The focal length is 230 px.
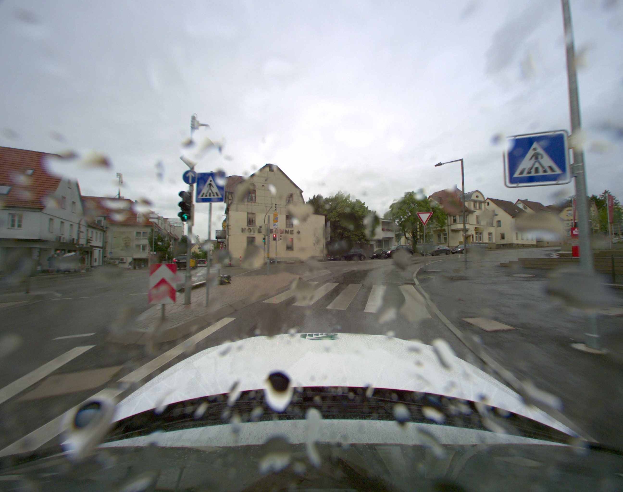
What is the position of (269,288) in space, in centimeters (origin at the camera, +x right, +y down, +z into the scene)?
(-167, 155, 831)

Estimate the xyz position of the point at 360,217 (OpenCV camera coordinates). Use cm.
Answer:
(732, -435, 3812)

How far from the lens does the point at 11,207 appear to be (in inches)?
781

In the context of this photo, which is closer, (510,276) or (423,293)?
(423,293)

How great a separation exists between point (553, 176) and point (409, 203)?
43798 mm

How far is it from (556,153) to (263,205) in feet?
95.0

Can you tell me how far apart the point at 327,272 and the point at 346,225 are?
22.5m

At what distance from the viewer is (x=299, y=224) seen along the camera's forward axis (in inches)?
1264

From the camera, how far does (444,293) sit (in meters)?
7.26

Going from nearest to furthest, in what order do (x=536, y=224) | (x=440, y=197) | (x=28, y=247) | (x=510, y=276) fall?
(x=510, y=276)
(x=28, y=247)
(x=440, y=197)
(x=536, y=224)

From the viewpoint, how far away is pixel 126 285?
165 inches

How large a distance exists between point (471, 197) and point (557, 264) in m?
11.1

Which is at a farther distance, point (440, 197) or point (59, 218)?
point (440, 197)

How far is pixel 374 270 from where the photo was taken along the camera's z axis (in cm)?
1423

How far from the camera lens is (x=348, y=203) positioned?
37054 mm

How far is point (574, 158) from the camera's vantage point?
3415 mm

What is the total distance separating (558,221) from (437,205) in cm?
4274

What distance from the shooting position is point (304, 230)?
106 feet

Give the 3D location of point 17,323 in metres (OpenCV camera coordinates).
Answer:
(-6.12, 1.61, 4.79)

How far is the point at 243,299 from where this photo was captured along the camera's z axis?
20.3 feet

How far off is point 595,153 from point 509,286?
5.71 meters

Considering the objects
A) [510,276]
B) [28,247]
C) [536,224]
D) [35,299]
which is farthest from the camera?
[536,224]
